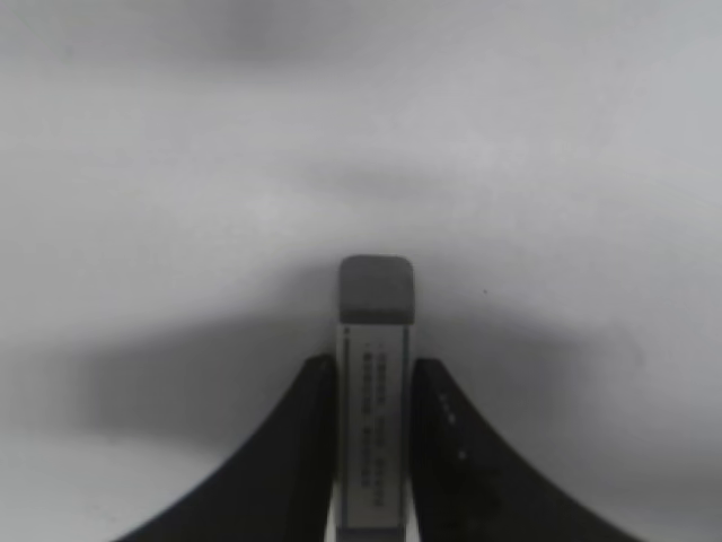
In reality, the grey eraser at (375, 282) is 0.015 m wide.
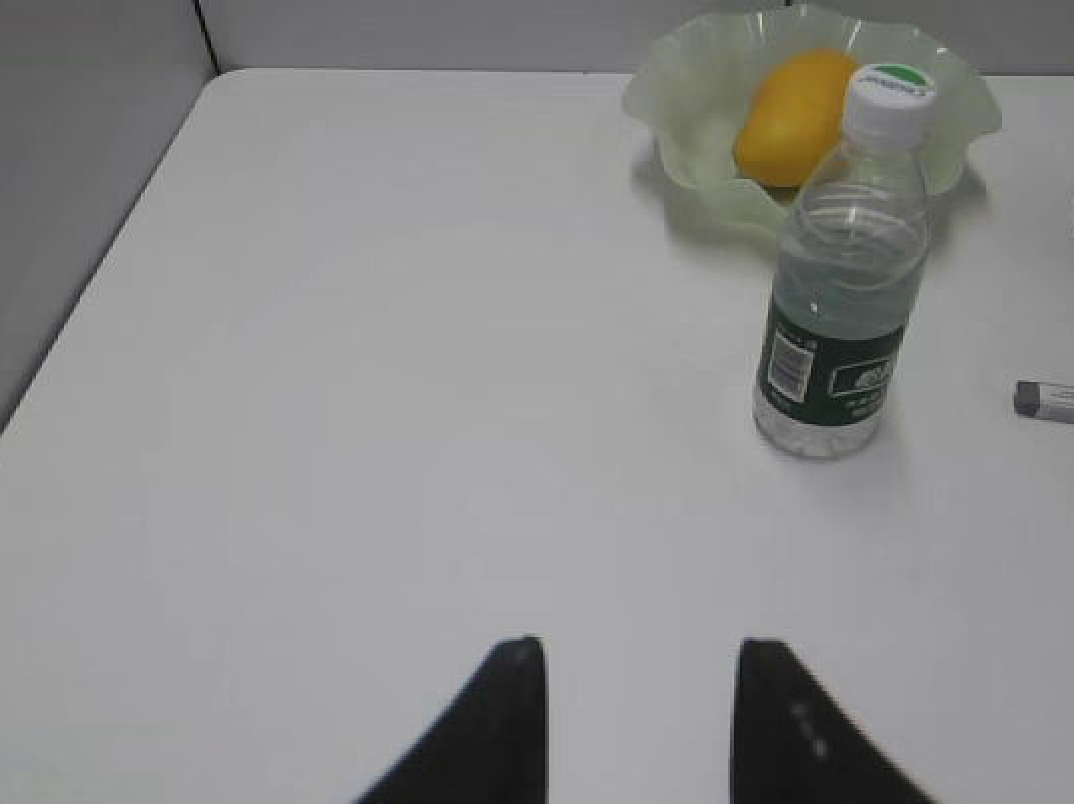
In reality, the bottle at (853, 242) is 0.055 m wide.
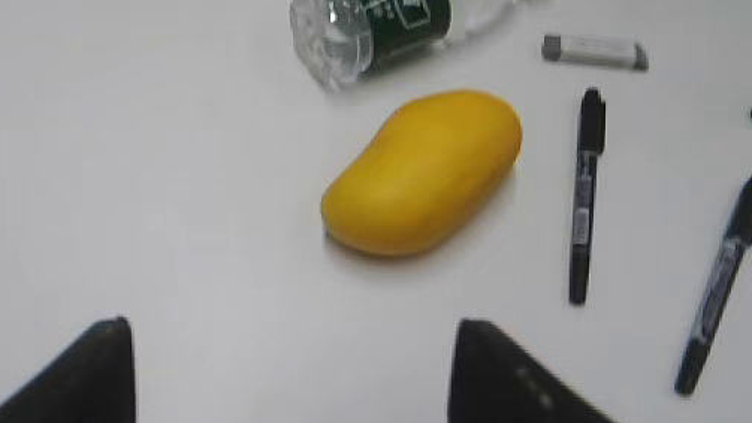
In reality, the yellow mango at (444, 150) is 0.062 m wide.
